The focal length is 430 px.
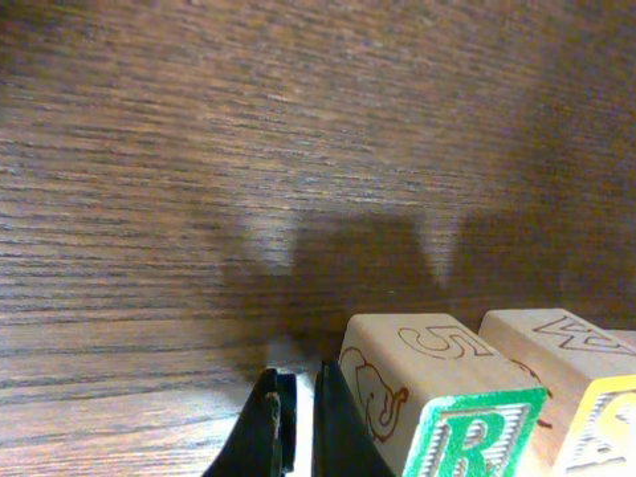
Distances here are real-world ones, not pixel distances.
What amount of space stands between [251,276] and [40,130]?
46 mm

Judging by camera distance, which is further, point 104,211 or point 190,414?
point 190,414

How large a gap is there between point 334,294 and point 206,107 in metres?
0.05

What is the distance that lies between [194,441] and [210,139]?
2.71 inches

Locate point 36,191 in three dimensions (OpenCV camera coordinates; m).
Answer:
(-0.048, -0.008, 0.069)

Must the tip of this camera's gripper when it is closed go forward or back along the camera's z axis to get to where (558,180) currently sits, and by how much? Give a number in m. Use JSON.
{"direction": "forward", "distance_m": 0.019}

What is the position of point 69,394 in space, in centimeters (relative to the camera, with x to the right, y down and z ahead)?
(-5.0, 3.1, 8.3)

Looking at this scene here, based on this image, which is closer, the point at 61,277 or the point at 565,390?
the point at 61,277

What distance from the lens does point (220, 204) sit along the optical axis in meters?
0.08

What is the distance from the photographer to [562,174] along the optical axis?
113 millimetres

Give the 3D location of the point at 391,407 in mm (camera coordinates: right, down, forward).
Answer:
(14, 33, 84)

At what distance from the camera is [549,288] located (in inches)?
4.94

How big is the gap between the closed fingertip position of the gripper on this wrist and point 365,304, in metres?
0.03

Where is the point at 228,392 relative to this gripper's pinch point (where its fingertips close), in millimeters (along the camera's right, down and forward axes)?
(-13, 1, 2)

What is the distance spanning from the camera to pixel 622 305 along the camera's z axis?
14.1cm

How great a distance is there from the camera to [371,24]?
8.2 centimetres

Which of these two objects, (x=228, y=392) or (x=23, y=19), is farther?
(x=228, y=392)

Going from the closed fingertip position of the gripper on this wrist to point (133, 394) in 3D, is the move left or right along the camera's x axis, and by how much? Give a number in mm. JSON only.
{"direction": "left", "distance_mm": 31}

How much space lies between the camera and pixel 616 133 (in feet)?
0.38

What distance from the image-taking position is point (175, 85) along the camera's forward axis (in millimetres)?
73

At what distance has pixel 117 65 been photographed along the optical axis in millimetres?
68

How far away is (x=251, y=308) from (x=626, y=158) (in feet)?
0.35

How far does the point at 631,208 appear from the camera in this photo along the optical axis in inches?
5.02

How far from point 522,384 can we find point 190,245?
0.231 ft

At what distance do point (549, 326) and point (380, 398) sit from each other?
5.5cm
